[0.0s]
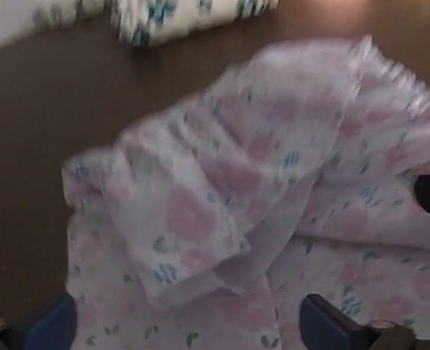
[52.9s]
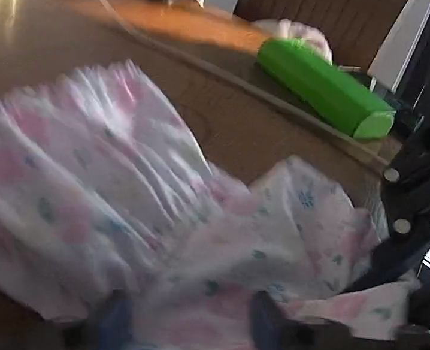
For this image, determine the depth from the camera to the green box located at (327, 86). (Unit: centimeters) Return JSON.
{"answer_cm": 40.9}
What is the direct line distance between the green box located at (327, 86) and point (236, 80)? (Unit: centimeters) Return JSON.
{"answer_cm": 8.8}
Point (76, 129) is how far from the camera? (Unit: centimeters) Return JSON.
{"answer_cm": 17.6}
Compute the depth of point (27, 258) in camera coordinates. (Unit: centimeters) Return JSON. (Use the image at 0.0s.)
{"answer_cm": 26.3}
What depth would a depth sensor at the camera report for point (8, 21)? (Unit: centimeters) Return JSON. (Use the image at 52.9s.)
{"answer_cm": 39.9}
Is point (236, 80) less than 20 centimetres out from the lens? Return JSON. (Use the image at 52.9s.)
{"answer": false}
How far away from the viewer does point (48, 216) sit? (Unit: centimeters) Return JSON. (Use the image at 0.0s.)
{"answer_cm": 28.7}
